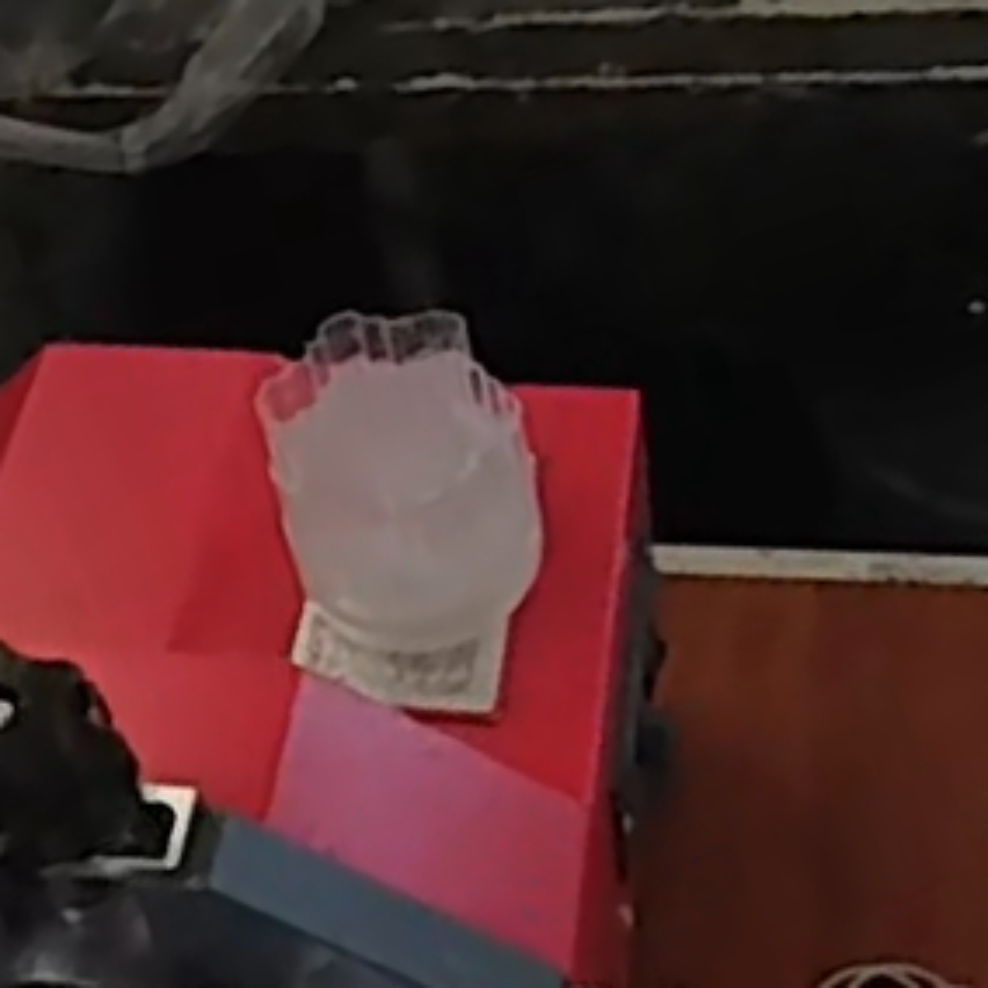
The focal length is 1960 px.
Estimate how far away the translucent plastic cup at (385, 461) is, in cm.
58.3
